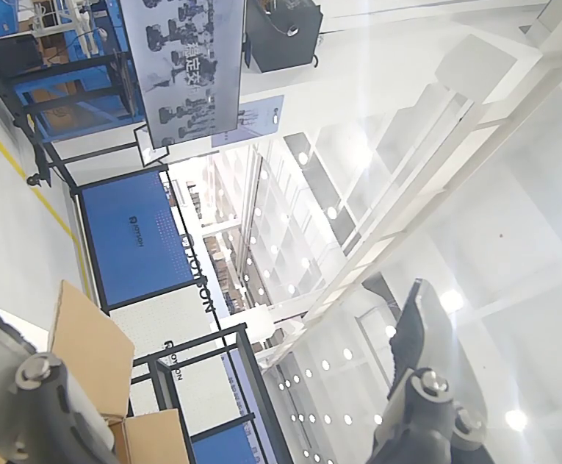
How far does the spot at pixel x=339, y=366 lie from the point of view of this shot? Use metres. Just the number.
5.95
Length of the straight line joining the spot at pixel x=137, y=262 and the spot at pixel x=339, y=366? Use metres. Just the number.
4.05
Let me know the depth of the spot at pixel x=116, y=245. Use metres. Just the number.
3.48
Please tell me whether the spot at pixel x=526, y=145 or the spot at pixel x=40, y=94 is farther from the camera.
spot at pixel x=526, y=145
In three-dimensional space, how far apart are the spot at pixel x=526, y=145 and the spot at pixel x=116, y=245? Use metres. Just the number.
4.51
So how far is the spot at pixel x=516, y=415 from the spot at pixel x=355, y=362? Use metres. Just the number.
2.23
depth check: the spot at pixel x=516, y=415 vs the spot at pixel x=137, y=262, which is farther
spot at pixel x=516, y=415
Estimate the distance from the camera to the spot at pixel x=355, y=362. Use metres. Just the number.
5.76
